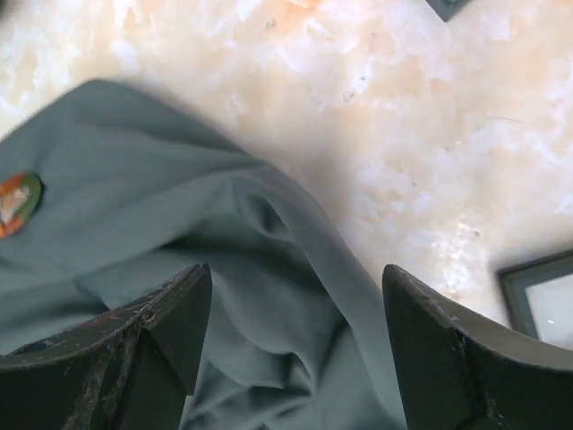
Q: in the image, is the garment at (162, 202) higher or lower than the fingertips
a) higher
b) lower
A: a
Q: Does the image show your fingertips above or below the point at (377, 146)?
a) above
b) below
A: b
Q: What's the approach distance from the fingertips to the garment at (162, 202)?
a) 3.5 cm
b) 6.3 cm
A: b
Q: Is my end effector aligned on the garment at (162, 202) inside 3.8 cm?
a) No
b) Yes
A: a
